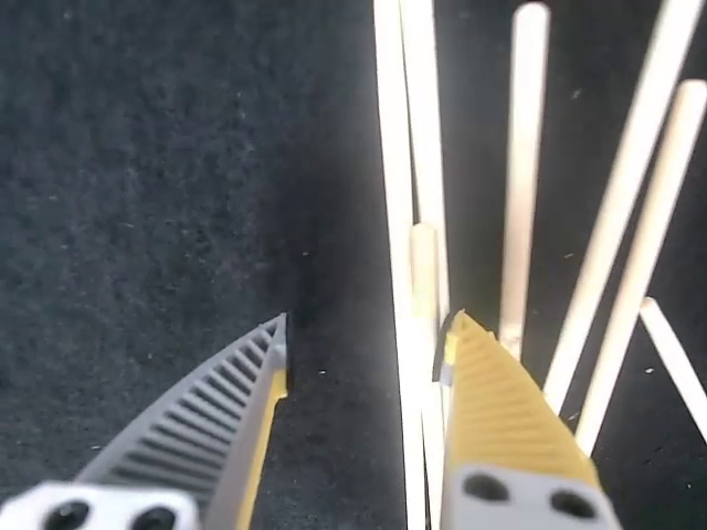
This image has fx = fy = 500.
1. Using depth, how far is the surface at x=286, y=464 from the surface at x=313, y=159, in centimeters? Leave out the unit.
9.4
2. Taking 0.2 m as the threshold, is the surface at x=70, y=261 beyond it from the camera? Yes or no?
no
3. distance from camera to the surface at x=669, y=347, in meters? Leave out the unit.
0.136
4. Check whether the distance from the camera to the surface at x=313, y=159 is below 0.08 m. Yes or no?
no
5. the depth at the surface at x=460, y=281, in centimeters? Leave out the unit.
12.5
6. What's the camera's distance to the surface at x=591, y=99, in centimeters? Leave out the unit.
10.6
